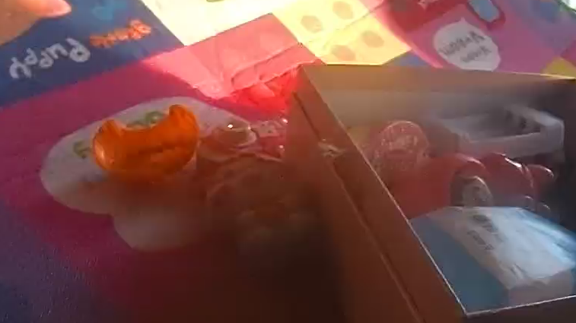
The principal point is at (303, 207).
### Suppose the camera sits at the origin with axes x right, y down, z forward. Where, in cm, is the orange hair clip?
(-8.3, -2.6, 30.0)

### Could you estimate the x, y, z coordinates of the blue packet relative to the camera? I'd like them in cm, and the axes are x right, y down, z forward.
(8.2, 2.2, 20.1)

